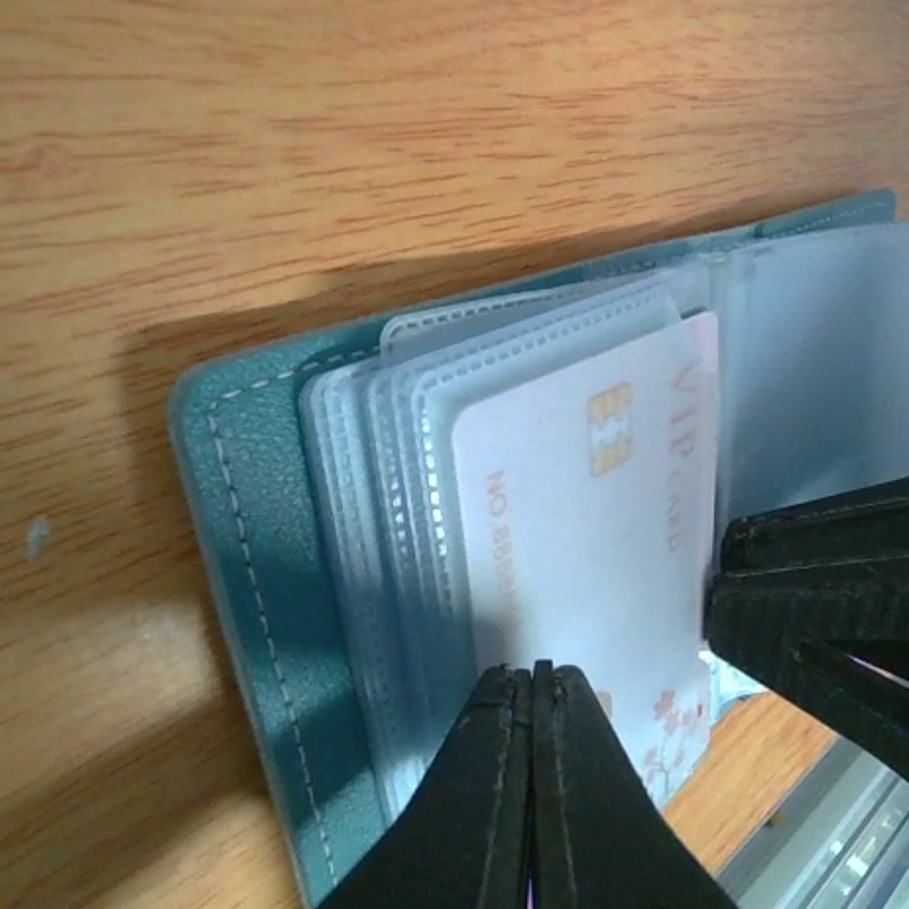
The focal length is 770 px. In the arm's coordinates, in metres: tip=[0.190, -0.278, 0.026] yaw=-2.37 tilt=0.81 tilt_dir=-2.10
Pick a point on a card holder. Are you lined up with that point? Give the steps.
Card holder: at (239, 439)
Going straight down, the gripper lands at: (438, 651)
Error right in the image ≈ -0.028 m
Error up in the image ≈ 0.037 m
Image right, in the arm's axes = (cos(yaw), sin(yaw)) = (cos(-2.37), sin(-2.37)) = (-0.717, -0.697)
Image up, in the arm's axes = (-sin(yaw), cos(yaw)) = (0.697, -0.717)
Move = error right × image right + error up × image up = -0.028 × (-0.717, -0.697) + 0.037 × (0.697, -0.717) = (0.046, -0.007) m
Target = tip + move = (0.190, -0.278) + (0.046, -0.007) = (0.236, -0.285) m
Length of the move = √(0.046² + (-0.007)²) = 0.047 m
Lined up (within 0.02 m)? 0.047 ≥ 0.02, so no
